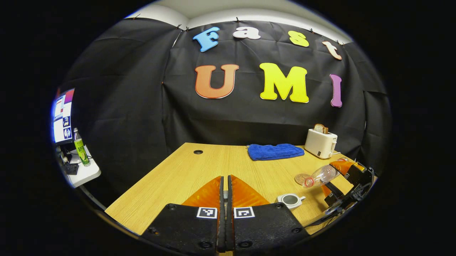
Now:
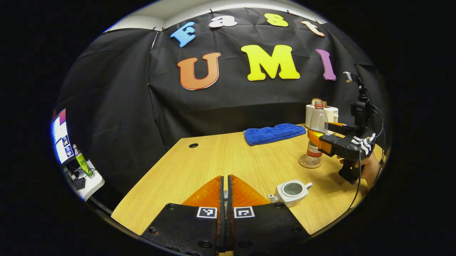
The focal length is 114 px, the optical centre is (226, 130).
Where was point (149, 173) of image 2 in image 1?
[152, 173]
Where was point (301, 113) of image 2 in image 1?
[303, 135]
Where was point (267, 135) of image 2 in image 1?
[269, 152]
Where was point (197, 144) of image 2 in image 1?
[202, 151]
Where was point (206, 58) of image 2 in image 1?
[224, 69]
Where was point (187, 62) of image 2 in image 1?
[205, 68]
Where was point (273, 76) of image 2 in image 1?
[284, 97]
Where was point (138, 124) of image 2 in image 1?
[145, 121]
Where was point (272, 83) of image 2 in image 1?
[282, 104]
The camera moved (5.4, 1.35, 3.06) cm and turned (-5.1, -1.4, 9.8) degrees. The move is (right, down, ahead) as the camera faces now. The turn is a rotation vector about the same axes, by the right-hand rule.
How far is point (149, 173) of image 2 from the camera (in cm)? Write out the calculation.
Match in image 1: (152, 173)
Lens distortion: too large to triangulate
Estimated depth ≈ 33.7 cm
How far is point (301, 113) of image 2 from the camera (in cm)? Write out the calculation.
Match in image 1: (303, 135)
Lens distortion: too large to triangulate
Estimated depth ≈ 63.2 cm
